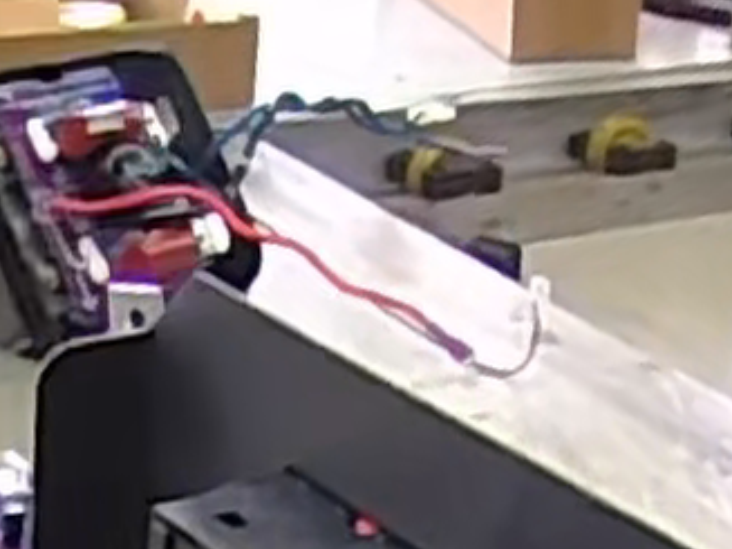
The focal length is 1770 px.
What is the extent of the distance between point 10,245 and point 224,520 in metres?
0.564

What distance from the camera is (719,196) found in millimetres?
1216

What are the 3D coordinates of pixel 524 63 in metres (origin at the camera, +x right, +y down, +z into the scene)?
(0.112, -0.149, 1.243)

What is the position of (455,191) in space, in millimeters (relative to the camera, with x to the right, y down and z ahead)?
(56, -52, 1104)

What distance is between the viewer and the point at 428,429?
0.171 metres

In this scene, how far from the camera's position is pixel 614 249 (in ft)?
3.803

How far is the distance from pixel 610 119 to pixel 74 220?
1.870 ft

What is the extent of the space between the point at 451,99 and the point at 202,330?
0.974m

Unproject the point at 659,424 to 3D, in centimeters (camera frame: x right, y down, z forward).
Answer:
(11.5, 5.9, 69.3)

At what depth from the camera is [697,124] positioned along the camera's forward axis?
4.050ft

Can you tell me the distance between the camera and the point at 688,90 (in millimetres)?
1254

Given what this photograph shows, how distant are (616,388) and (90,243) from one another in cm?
22.1

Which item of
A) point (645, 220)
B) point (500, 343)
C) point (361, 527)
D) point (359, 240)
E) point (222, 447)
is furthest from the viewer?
point (645, 220)

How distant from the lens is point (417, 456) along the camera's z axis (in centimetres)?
17.4

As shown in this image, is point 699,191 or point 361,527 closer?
point 361,527

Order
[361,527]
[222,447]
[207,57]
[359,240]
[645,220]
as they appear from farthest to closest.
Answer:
[645,220] > [207,57] > [359,240] > [222,447] > [361,527]

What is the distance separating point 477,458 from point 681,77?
114.4cm

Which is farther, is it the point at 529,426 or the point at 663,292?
the point at 663,292

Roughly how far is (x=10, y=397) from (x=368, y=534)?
54.1 centimetres

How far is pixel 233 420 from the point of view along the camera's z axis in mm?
200

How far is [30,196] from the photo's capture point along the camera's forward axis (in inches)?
28.08

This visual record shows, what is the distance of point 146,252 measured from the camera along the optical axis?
71.6 cm
